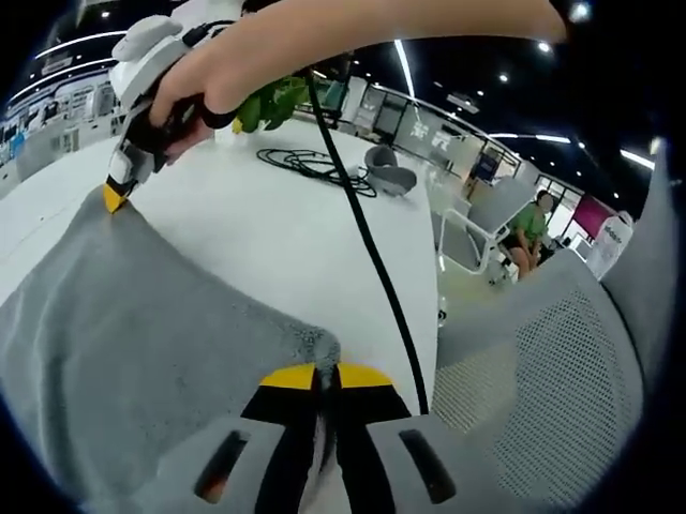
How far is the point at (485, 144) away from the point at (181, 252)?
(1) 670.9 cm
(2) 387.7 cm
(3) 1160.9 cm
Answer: 1
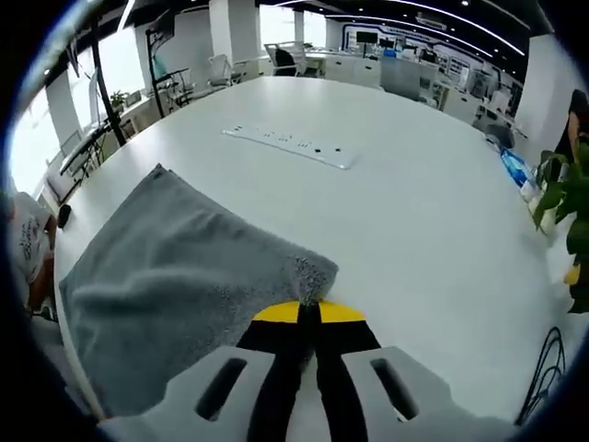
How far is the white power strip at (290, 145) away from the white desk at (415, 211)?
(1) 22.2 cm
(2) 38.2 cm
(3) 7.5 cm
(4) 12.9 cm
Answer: 1
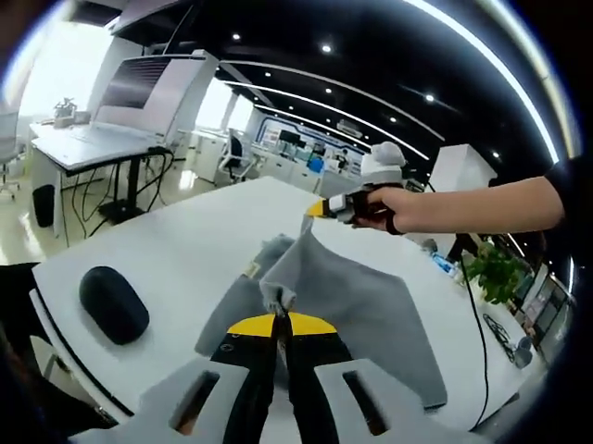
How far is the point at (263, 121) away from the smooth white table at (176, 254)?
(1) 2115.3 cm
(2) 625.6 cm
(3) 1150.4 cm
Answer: 2
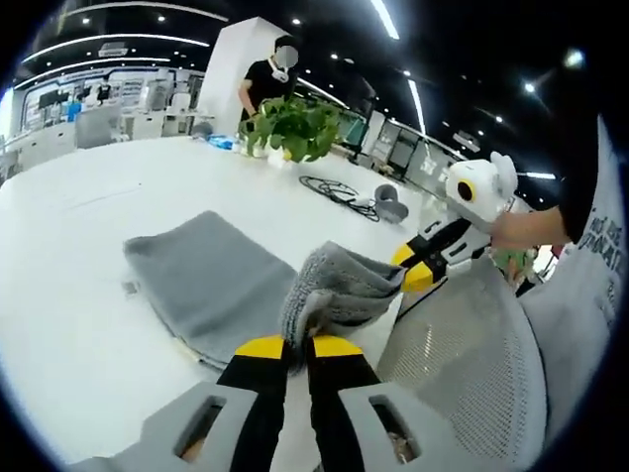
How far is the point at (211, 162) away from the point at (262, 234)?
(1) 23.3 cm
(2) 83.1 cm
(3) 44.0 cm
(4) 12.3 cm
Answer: 3
